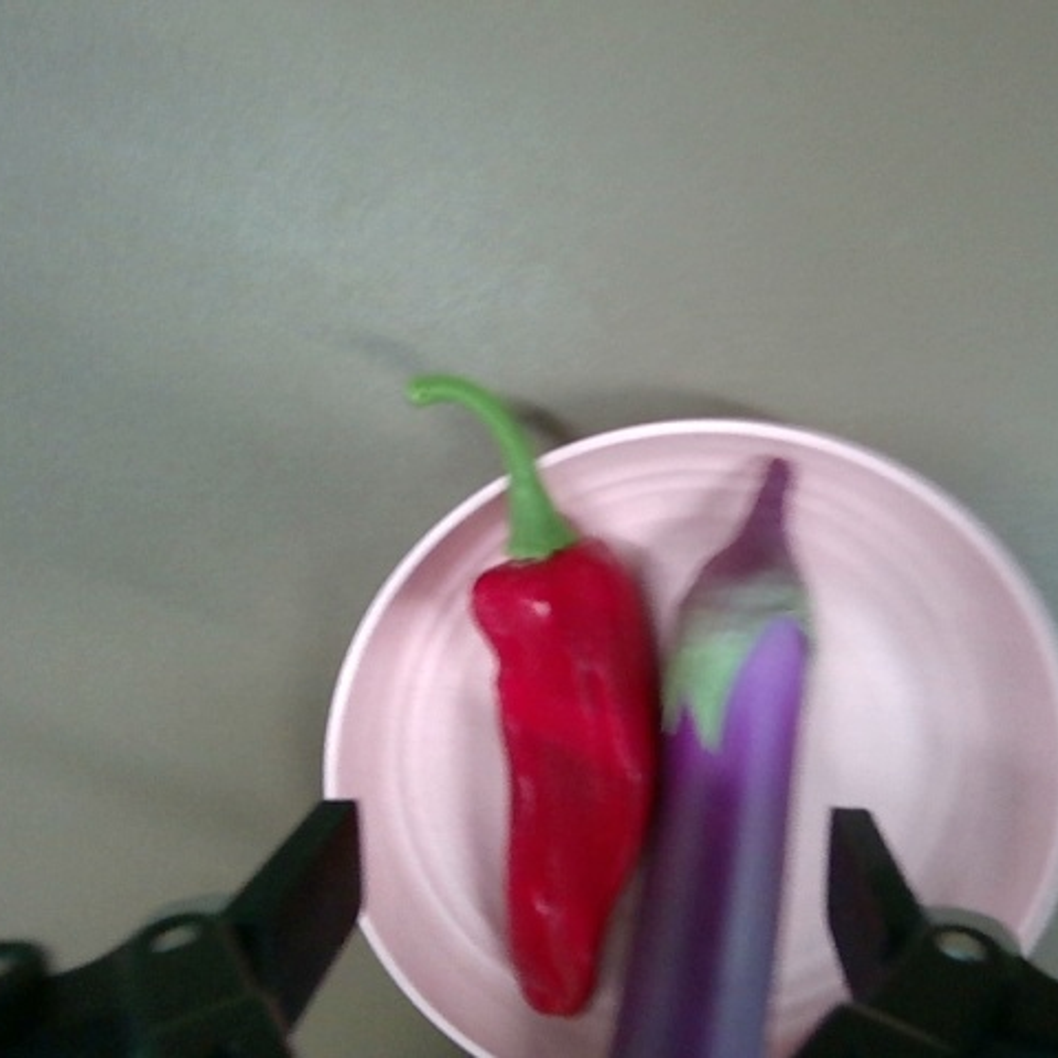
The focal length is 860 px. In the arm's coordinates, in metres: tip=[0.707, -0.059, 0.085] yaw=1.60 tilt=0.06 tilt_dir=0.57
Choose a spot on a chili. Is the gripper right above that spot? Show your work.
Chili: at (571, 750)
Where the gripper would land: (600, 768)
Offset right in the image: about -0.007 m
Offset up in the image: about 0.004 m
Image right, in the arm's axes = (cos(yaw), sin(yaw)) = (cos(1.60), sin(1.60)) = (-0.029, 1.000)
Image up, in the arm's axes = (-sin(yaw), cos(yaw)) = (-1.000, -0.029)
Move = offset right * image right + offset up * image up = -0.007 * (-0.029, 1.000) + 0.004 * (-1.000, -0.029) = (-0.004, -0.007) m
New position = tip + move = (0.707, -0.059) + (-0.004, -0.007) = (0.703, -0.066) m
Distance to move = sqrt((-0.004)^2 + (-0.007)^2) = 0.008 m
Lined up (within 0.02 m)? 0.008 < 0.02, so yes
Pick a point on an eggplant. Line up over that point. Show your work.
Eggplant: at (726, 816)
Where the gripper would land: (600, 768)
Offset right in the image: about 0.030 m
Offset up in the image: about -0.009 m
Image right, in the arm's axes = (cos(yaw), sin(yaw)) = (cos(1.60), sin(1.60)) = (-0.029, 1.000)
Image up, in the arm's axes = (-sin(yaw), cos(yaw)) = (-1.000, -0.029)
Move = offset right * image right + offset up * image up = 0.030 * (-0.029, 1.000) + (-0.009) * (-1.000, -0.029) = (0.008, 0.030) m
New position = tip + move = (0.707, -0.059) + (0.008, 0.030) = (0.715, -0.029) m
Distance to move = sqrt(0.008^2 + 0.030^2) = 0.031 m
Lined up already (within 0.02 m)? 0.031 >= 0.02, so no
